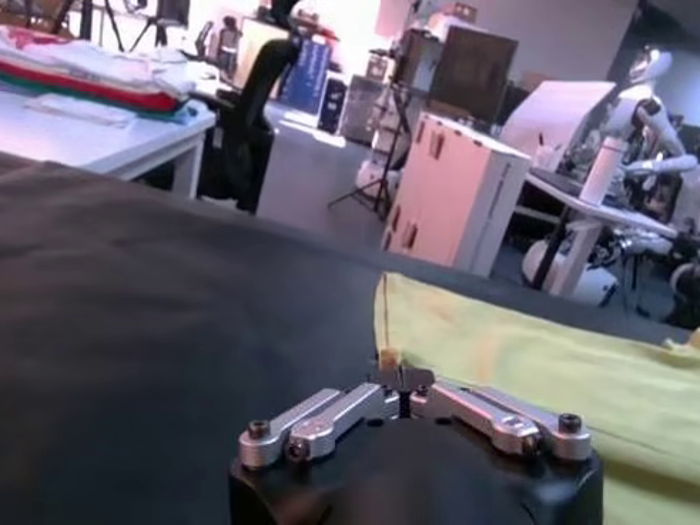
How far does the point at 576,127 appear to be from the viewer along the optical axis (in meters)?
2.142

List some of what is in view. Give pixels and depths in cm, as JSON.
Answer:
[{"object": "black table cover", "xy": [110, 314], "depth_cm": 30.4}, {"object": "T-shirt", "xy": [595, 385], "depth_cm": 37.9}]

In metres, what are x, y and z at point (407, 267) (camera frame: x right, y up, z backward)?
(0.062, -0.005, -0.505)

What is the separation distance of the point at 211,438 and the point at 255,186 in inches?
68.42

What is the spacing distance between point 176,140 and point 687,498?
32.43 inches

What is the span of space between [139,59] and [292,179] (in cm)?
294.2

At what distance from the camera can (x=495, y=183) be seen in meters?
1.121

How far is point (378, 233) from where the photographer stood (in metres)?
3.139

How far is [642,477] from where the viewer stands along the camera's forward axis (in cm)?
28.8

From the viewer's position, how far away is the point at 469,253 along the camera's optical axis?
1.188 meters

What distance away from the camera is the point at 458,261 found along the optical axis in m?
1.197

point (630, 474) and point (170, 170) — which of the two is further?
point (170, 170)

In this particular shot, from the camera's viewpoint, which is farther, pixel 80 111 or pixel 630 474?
pixel 80 111

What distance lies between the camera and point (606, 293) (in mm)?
2748

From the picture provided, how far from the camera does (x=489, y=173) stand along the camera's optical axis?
1.108 m

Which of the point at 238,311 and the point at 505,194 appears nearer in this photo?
the point at 238,311

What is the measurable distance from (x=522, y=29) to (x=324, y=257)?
8.138 meters

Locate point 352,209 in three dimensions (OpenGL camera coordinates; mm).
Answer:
(26, 396, -3491)
